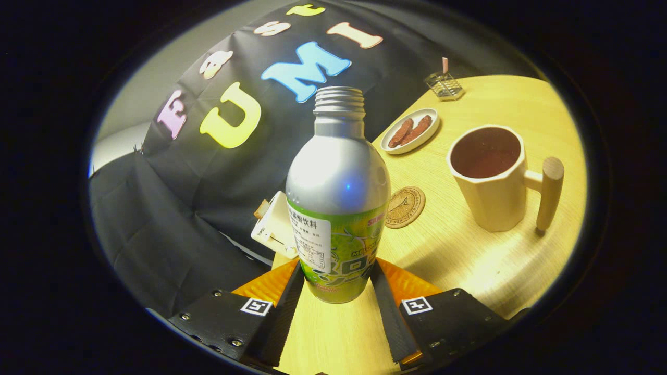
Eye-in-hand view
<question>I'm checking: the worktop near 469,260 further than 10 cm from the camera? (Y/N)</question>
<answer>Y</answer>
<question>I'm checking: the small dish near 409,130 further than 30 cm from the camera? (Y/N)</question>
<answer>Y</answer>
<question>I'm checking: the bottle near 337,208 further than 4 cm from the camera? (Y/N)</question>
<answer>Y</answer>
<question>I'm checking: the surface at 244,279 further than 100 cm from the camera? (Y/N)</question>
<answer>N</answer>
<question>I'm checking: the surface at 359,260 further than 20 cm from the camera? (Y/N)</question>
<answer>N</answer>
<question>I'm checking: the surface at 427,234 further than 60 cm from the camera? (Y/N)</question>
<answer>N</answer>
